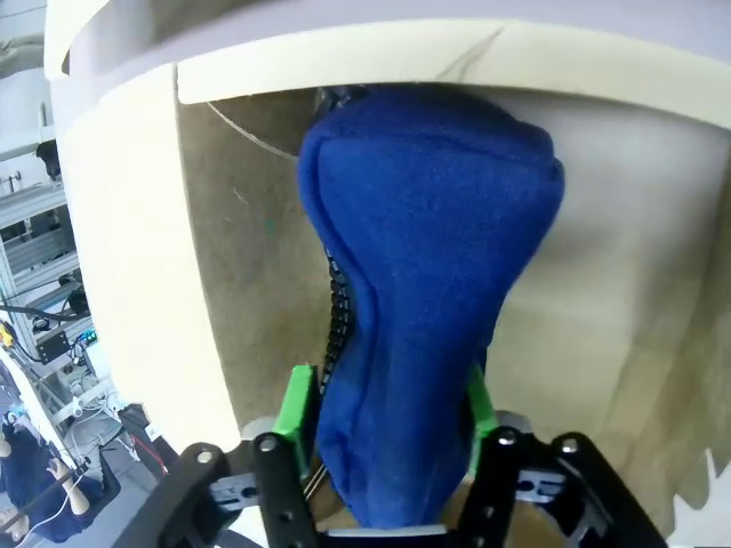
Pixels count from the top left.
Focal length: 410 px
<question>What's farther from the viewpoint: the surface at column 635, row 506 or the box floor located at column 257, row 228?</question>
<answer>The box floor located at column 257, row 228.</answer>
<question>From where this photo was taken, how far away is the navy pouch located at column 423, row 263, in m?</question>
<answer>0.097 m.</answer>
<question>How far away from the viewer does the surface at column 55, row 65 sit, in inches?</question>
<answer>6.5 in.</answer>
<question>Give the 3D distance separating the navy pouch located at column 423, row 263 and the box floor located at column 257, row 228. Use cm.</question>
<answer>8.4 cm.</answer>
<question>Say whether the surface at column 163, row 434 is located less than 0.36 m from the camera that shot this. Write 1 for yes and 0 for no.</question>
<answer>1</answer>
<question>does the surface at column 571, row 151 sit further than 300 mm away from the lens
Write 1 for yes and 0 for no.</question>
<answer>0</answer>
